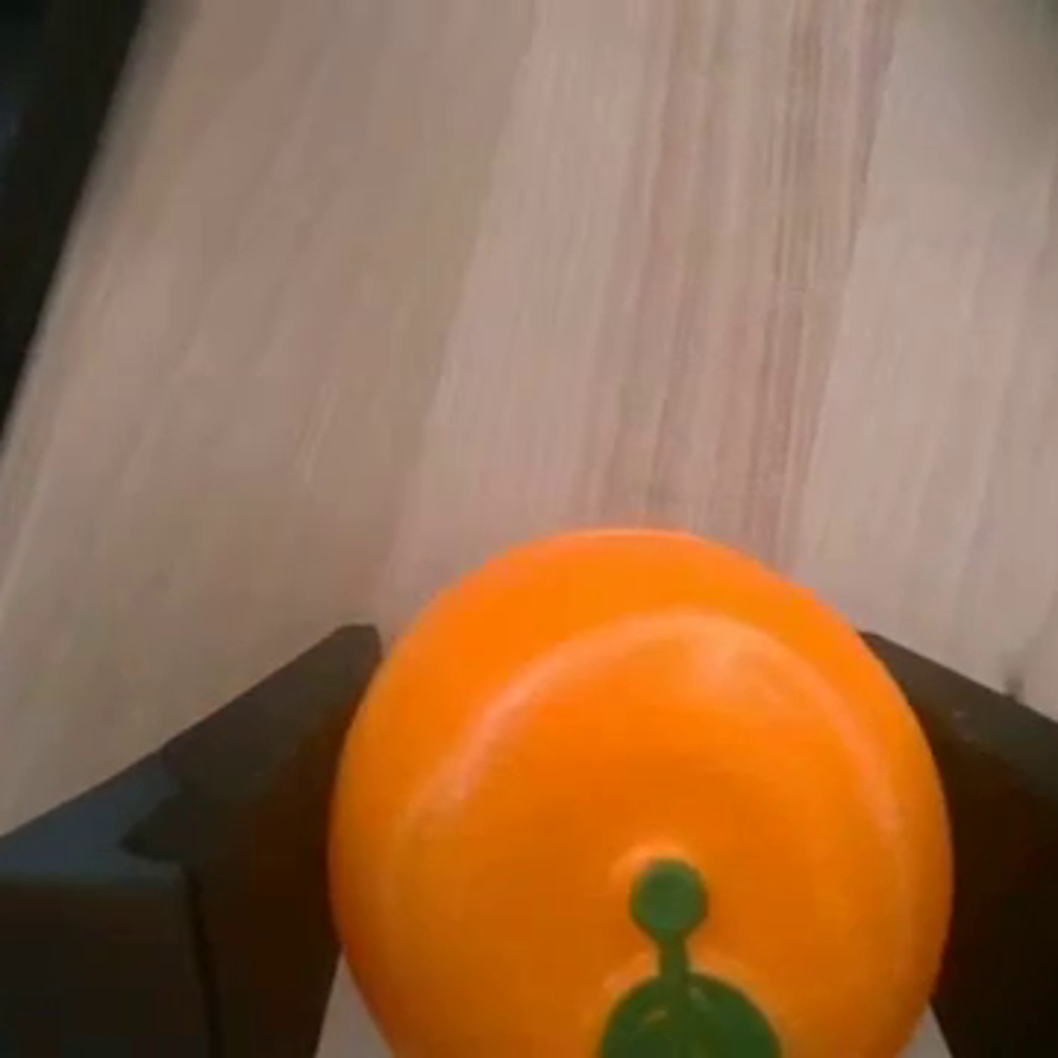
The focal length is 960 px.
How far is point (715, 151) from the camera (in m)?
0.124
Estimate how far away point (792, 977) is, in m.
0.067
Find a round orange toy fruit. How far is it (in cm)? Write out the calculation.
Position in the image: (639, 827)
Endpoints: (336, 794), (938, 794)
Size in the image = 938 − 336 = 602 px
True size ≈ 4.7 cm
Depth = focal length × true size ÷ size in the image = 960 × 4.7 ÷ 602 = 7.5 cm
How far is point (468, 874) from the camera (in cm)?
6.9
